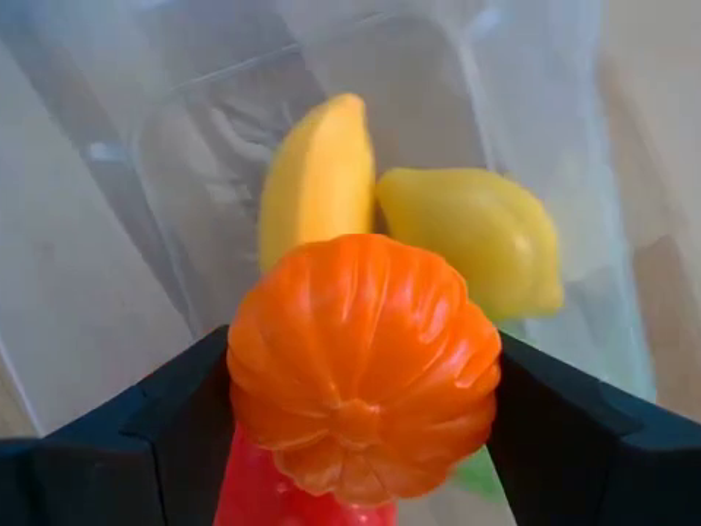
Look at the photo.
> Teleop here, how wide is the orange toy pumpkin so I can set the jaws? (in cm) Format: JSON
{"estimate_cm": 4.6}
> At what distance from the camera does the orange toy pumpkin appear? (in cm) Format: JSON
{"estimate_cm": 7.8}
